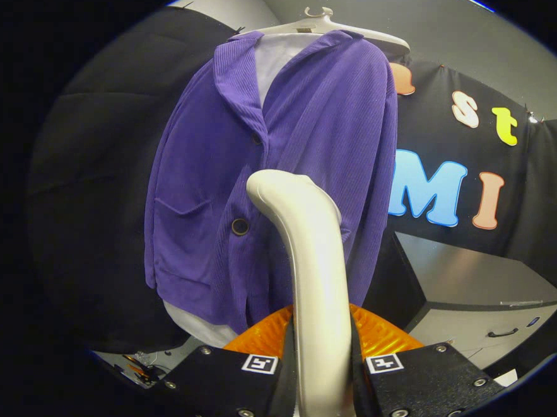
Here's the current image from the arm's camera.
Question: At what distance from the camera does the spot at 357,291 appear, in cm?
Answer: 26.5

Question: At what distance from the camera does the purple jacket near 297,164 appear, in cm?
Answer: 23.7

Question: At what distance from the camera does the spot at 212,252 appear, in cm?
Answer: 26.3

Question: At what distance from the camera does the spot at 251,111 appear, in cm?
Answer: 23.0

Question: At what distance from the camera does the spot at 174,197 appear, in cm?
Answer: 29.8

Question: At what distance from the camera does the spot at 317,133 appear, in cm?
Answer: 23.8

